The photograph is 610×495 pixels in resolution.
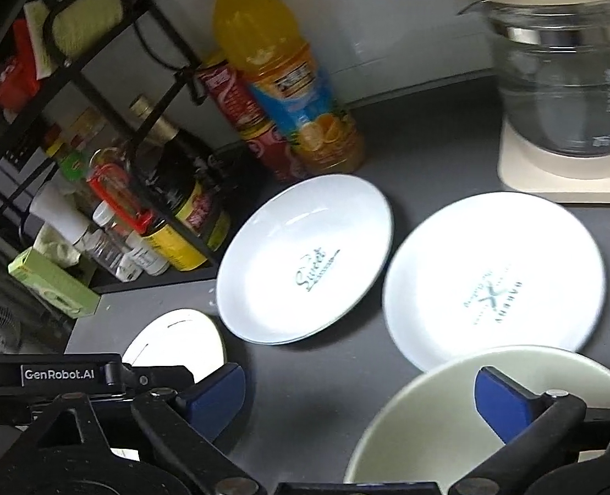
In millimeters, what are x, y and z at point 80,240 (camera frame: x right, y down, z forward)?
(-360, -16, 583)

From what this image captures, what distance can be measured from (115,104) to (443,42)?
48.1 cm

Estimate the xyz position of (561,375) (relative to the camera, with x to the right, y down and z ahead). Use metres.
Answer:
(0.126, 0.063, 0.167)

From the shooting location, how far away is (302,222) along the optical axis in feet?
1.512

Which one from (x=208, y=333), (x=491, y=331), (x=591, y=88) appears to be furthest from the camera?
(x=208, y=333)

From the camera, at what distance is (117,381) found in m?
0.177

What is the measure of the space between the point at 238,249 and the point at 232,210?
8.8 cm

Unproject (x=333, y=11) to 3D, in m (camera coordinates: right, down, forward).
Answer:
(0.023, -0.265, 0.405)

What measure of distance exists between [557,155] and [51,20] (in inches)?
18.99

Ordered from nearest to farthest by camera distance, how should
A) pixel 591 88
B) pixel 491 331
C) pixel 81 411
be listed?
pixel 81 411, pixel 591 88, pixel 491 331

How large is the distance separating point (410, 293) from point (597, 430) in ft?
0.860

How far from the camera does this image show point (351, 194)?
0.422 metres

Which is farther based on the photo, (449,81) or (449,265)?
(449,81)

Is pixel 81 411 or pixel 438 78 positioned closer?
pixel 81 411

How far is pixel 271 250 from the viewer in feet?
1.512

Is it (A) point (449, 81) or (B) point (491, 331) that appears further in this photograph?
(A) point (449, 81)

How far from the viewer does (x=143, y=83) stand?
52.9cm

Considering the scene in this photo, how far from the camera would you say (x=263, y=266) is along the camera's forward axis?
17.91 inches

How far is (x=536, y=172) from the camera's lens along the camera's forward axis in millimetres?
320

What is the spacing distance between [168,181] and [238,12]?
0.655 feet

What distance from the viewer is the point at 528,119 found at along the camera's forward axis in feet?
0.952

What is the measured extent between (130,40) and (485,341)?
0.552 meters

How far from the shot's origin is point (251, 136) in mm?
490
